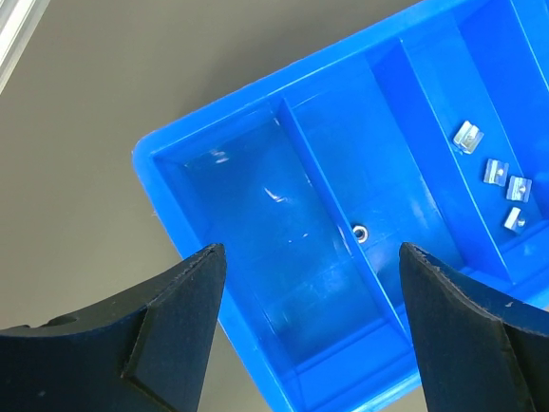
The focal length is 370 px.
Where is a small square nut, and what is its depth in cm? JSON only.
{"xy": [467, 138], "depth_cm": 29.6}
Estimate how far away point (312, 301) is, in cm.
29.0
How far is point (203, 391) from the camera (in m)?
0.29
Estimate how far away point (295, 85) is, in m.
0.21
